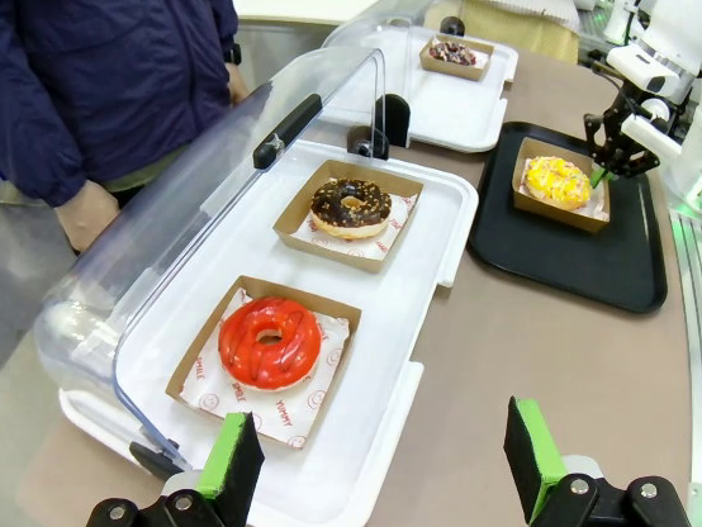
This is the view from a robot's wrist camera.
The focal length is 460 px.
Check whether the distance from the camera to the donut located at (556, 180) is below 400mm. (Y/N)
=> N
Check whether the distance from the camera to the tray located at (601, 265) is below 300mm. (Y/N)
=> N
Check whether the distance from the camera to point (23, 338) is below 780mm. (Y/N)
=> N
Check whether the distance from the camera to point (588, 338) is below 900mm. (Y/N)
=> Y
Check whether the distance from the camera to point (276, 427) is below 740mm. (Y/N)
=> Y
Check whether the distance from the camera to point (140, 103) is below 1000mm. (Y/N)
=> Y
